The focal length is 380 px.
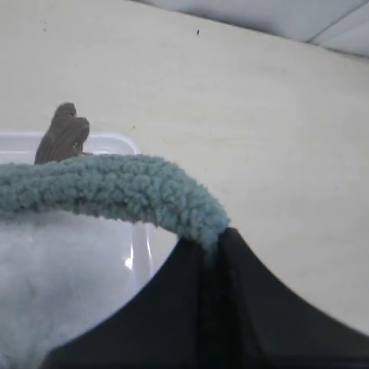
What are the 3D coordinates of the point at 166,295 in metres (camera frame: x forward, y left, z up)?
(0.079, 0.004, -0.023)

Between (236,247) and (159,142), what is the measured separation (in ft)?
1.07

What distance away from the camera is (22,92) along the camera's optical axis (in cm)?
37.0

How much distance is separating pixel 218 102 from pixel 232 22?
0.430ft

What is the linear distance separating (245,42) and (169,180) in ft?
1.48

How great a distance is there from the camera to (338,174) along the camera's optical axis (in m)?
0.53

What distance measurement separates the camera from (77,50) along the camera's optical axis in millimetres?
405

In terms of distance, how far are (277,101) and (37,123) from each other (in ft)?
1.01

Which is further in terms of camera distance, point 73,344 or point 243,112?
point 243,112

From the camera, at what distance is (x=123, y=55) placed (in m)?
0.43

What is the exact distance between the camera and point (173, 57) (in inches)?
17.94

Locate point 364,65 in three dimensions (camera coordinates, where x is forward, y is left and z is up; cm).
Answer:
(61.9, -29.9, 19.8)

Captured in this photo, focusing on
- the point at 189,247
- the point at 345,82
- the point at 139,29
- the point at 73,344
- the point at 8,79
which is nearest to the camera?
the point at 73,344

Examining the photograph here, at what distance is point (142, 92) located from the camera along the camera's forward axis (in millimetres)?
425

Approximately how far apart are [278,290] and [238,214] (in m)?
0.36

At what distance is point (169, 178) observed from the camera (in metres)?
0.12

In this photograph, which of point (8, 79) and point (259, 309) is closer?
point (259, 309)

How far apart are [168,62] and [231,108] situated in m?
0.10

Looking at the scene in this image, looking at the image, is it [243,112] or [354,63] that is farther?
[354,63]

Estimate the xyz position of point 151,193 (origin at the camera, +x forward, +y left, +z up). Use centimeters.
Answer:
(11.4, 1.0, -0.3)

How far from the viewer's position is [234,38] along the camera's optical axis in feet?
1.66

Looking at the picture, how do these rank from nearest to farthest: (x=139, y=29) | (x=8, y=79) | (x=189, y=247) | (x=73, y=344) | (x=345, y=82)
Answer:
(x=73, y=344), (x=189, y=247), (x=8, y=79), (x=139, y=29), (x=345, y=82)

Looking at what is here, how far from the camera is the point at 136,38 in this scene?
17.30 inches
